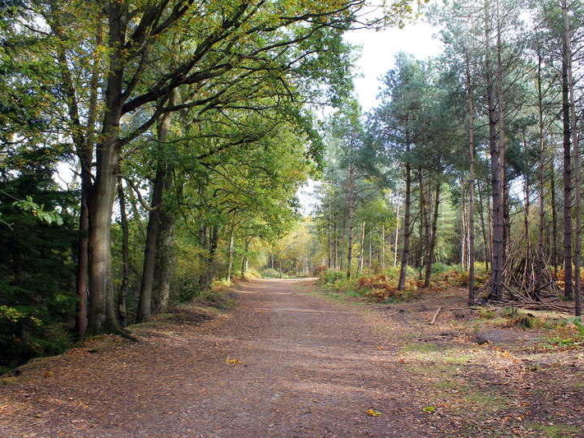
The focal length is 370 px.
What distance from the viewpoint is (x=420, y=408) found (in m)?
4.39

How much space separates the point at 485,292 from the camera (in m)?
14.1

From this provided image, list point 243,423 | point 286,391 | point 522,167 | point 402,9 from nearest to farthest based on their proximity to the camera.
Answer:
1. point 243,423
2. point 286,391
3. point 402,9
4. point 522,167

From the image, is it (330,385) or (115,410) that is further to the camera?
(330,385)

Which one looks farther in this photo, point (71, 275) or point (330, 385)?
point (71, 275)

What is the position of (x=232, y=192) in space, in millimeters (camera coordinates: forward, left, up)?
(11806, 1899, 842)

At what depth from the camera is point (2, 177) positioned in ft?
27.7

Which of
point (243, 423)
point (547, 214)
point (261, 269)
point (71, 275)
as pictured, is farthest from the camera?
point (261, 269)

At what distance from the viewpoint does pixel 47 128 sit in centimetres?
704

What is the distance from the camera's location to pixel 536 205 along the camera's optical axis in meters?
32.1

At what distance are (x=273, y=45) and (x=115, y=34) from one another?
352 centimetres

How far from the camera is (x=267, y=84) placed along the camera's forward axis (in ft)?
30.0

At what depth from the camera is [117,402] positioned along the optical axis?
470cm

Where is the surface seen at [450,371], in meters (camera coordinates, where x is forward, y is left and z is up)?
(5.86, -2.50, -2.40)

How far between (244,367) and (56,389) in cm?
281

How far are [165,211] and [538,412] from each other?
9.99m

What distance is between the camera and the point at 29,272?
9618 mm

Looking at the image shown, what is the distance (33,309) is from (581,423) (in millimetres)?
9145

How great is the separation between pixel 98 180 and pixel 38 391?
15.0 ft

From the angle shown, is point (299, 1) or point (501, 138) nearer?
point (299, 1)

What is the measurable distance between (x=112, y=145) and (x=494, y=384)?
27.6 ft

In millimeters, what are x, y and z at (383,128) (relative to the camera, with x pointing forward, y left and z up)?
(18329, -4502, 4465)

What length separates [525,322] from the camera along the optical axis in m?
8.70
